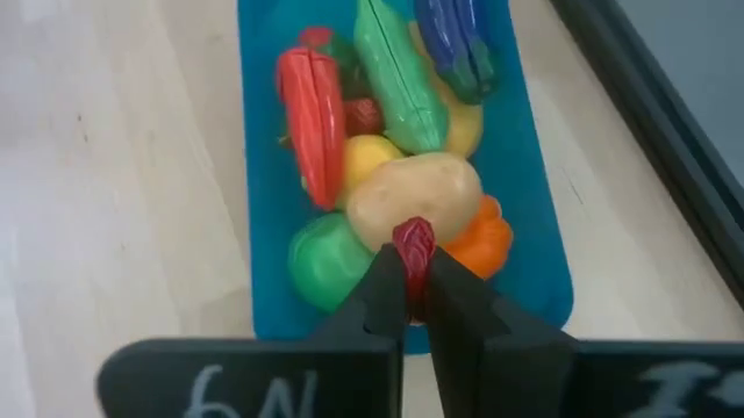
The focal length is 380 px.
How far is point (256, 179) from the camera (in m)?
0.168
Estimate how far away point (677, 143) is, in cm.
20.1
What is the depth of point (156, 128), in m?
0.244
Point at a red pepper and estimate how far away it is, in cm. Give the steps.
Pixel: (306, 67)
Edge pixels: (302, 46), (329, 209)
Size in pixels = sqrt((329 - 302)^2 + (209 - 46)^2) = 165 px
Actual size ≈ 7.8 cm
Distance = focal length * actual size / size in pixels = 380 * 7.8 / 165 = 18.0 cm
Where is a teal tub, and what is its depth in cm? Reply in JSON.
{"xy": [533, 280], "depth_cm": 16.6}
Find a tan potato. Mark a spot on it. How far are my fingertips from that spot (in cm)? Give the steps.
Where the fingertips would meet: at (407, 270), depth ≈ 10.9 cm
Tan potato: at (424, 186), depth ≈ 15.2 cm
Ahead = object depth - fingertip depth = 15.2 - 10.9 = 4.3 cm
Right of the fingertips ≈ 1.1 cm
Down from the fingertips ≈ -2.7 cm
Straight-line distance = sqrt(ahead^2 + right^2 + down^2) = sqrt(4.3^2 + 1.1^2 + (-2.7)^2) = 5.2 cm
